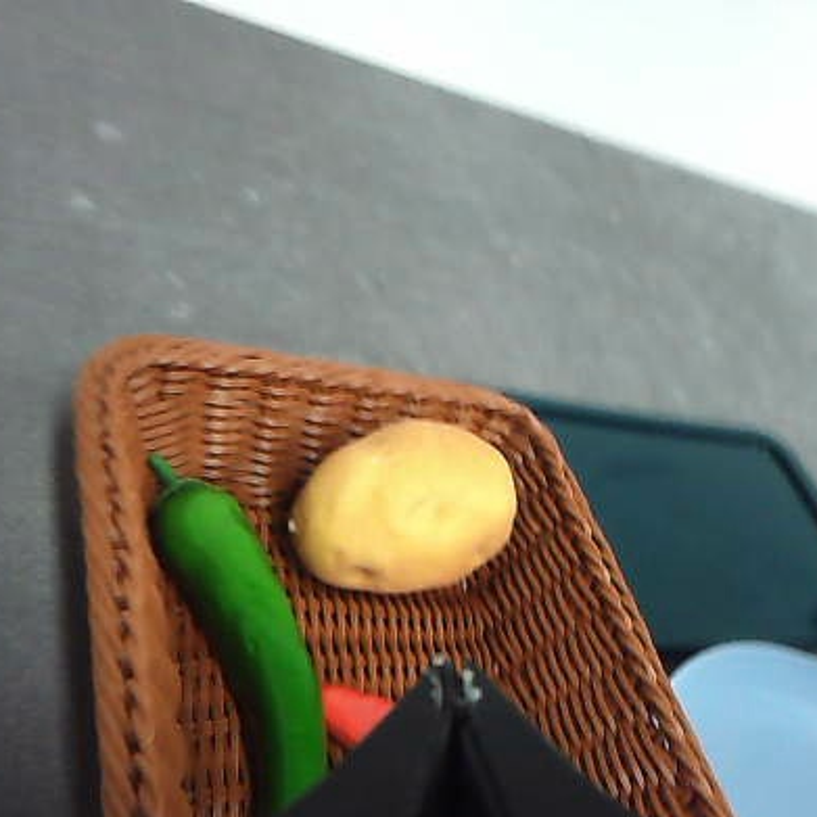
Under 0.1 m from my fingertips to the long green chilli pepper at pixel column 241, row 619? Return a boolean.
false
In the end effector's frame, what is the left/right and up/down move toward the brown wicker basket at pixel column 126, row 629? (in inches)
left by 4 in / down by 2 in
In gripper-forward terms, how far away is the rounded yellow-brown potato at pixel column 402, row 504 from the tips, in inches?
around 8 in
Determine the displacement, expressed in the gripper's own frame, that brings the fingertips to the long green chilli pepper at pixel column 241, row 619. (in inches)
left by 3 in / down by 3 in / forward by 7 in
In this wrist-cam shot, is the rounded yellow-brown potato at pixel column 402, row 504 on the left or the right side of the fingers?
left
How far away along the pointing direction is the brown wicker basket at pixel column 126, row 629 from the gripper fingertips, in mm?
around 127 mm
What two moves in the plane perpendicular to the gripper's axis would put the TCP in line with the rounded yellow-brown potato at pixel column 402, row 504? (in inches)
left by 1 in / down by 2 in
